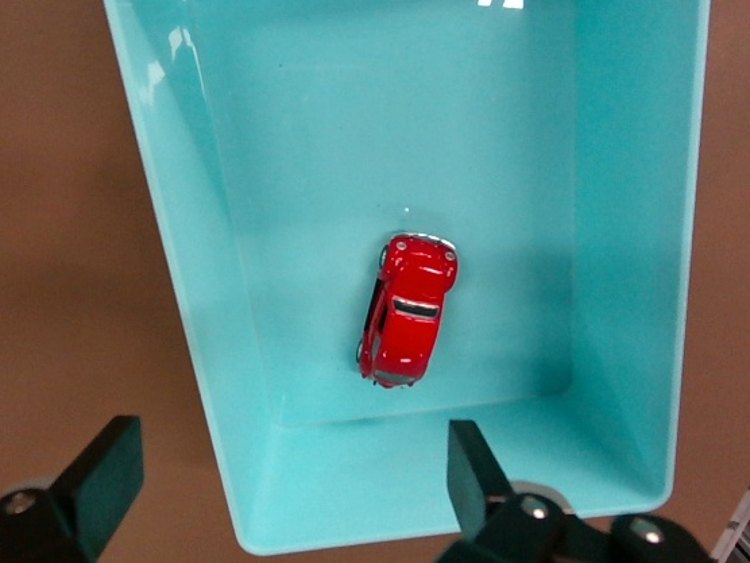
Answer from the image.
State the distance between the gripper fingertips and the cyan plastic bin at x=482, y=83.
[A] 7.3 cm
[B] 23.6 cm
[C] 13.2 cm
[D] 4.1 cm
B

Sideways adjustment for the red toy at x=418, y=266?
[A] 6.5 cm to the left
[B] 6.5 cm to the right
B

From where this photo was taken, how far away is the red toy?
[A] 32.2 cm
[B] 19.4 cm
A

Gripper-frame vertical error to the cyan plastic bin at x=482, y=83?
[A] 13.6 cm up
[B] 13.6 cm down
A

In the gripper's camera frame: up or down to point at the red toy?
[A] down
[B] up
B

